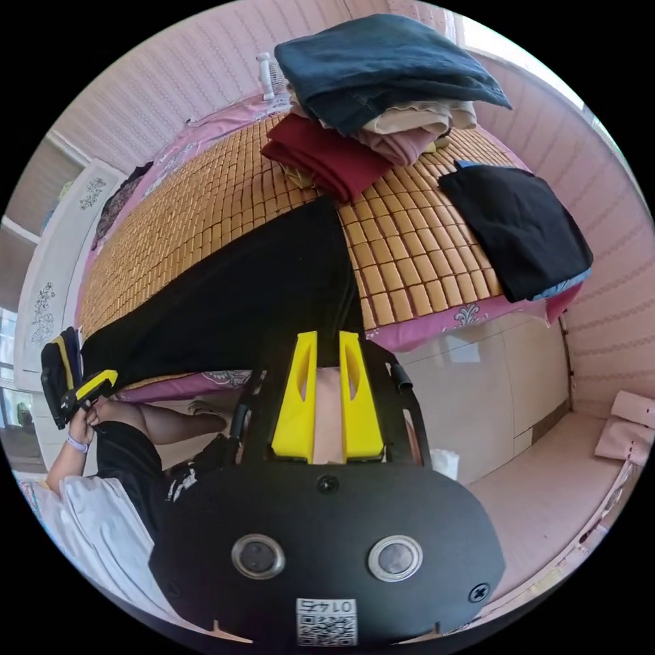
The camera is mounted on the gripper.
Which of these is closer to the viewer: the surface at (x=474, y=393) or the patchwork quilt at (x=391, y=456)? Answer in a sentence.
No patchwork quilt in view, so I can't say.

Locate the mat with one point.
(x=410, y=259)

